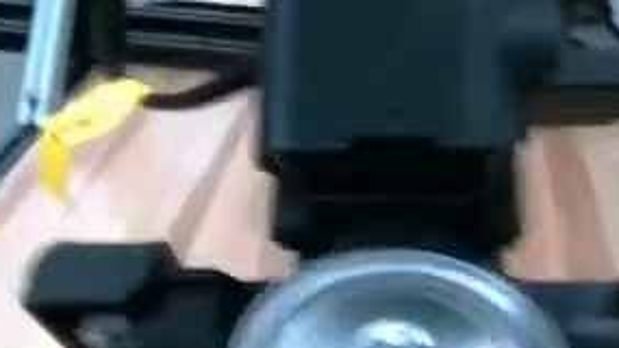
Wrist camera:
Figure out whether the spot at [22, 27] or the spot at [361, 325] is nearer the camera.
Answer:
spot at [361, 325]
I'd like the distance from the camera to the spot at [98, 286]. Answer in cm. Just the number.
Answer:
15.8
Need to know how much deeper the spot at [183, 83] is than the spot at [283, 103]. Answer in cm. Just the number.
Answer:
46.5
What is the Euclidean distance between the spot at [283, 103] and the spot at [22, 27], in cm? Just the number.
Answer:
57.6
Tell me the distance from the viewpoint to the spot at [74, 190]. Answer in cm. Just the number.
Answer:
46.7
